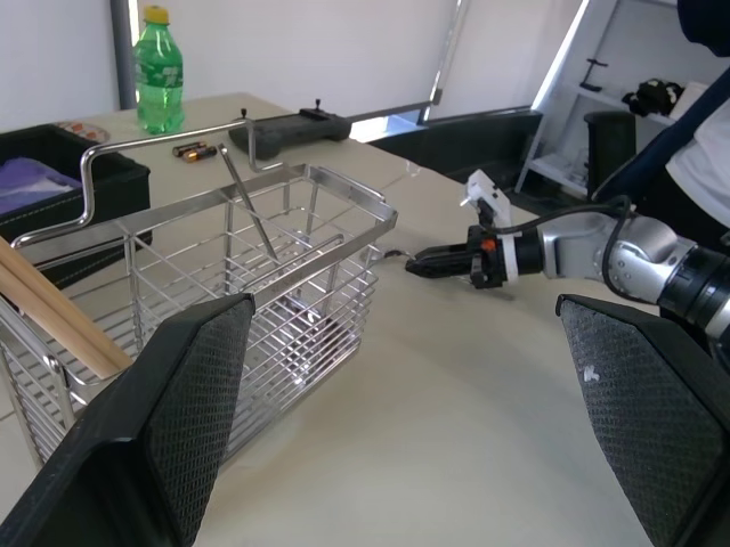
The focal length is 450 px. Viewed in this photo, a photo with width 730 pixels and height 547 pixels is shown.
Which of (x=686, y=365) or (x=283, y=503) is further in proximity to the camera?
(x=283, y=503)

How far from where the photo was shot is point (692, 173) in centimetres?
61.7

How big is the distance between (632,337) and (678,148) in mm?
857

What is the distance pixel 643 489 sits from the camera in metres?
0.073

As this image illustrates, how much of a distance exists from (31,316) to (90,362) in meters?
0.031

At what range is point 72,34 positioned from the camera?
0.788 m

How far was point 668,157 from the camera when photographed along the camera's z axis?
0.766m

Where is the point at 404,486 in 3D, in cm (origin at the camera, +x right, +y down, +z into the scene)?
(2.5, 13.4, 28.7)

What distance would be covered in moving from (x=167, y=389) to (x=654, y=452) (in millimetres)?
73

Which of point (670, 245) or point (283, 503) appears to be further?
point (670, 245)

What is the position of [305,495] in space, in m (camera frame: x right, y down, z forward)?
(-0.035, 0.131, 0.269)

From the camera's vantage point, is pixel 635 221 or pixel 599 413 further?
pixel 635 221

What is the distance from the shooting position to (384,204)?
30.3 cm

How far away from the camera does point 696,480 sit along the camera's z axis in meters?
0.061

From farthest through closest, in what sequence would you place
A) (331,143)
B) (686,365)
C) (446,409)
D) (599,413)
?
(331,143) → (446,409) → (599,413) → (686,365)

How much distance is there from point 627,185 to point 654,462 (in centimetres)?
86.8

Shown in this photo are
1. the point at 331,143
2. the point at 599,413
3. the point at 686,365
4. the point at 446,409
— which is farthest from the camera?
the point at 331,143

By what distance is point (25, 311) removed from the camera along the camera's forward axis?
7.46 inches

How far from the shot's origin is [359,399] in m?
0.337

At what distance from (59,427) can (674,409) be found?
0.218 metres

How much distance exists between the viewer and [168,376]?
6.3cm

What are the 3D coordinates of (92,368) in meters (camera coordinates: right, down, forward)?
(-0.122, 0.042, 0.203)

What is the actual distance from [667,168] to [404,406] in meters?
0.634
